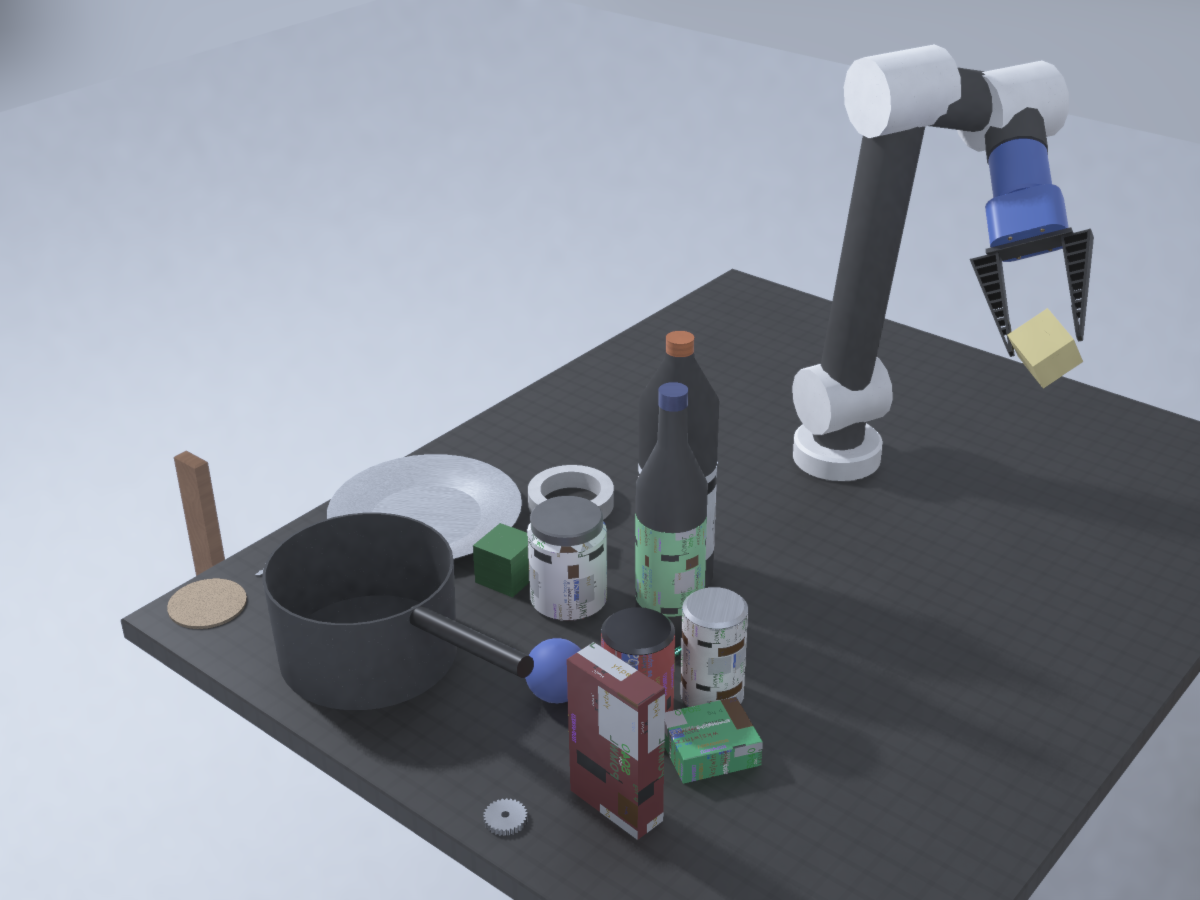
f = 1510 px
Quick one: depth of the bottle at (x=670, y=515)? [metres] Tell me briefly. 1.56 metres from the camera.
How much distance separates the camera from the gear at (x=508, y=811)? [metres] Tell me briefly. 1.44 metres, roughly.
how much farther is point (x=344, y=491) compared to the box at (x=711, y=740)
[metres] Tell me briefly. 0.41 metres more distance.
Estimate, in the real 3D scene, the distance from the coaster at (x=207, y=603) to the gear at (x=508, y=811). [metres] Tell me briefly. I'd say 0.49 metres.
Report the point-to-point distance between point (x=721, y=531) and the box at (x=711, y=740). [metres] Tell me briefly. Straight line: 0.40 metres.
Is the coaster at (x=207, y=603) more than 1 metre from where the picture was taken? Yes or no? Yes.
In this image, is point (x=723, y=652) over 1 metre away from the camera? Yes or no? Yes.
